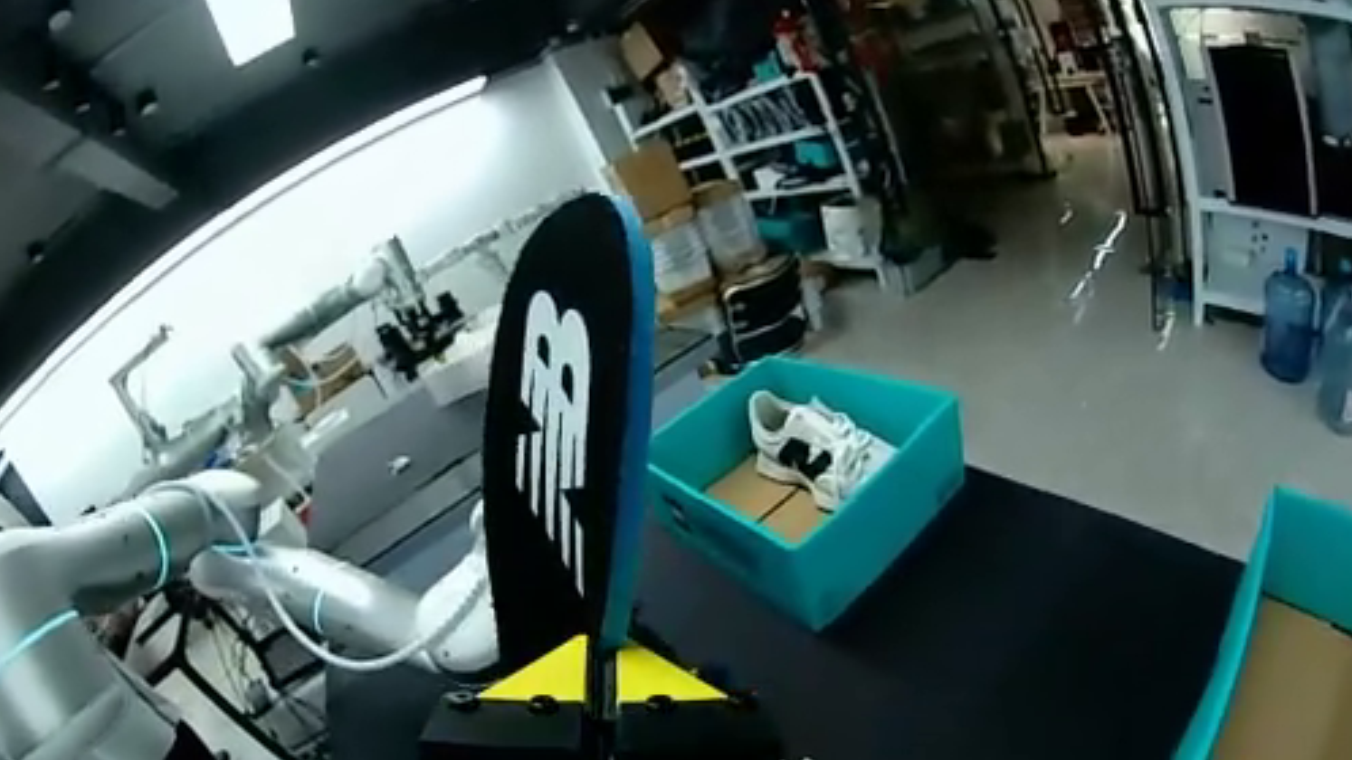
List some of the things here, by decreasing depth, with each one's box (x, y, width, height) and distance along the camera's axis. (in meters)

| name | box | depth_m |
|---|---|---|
| cardboard box | [619, 24, 49, 60] | 4.077 |
| cardboard box | [608, 141, 84, 82] | 2.655 |
| cardboard box | [706, 453, 89, 68] | 0.852 |
| white sneaker | [749, 391, 128, 122] | 0.739 |
| teal box | [649, 358, 315, 272] | 0.545 |

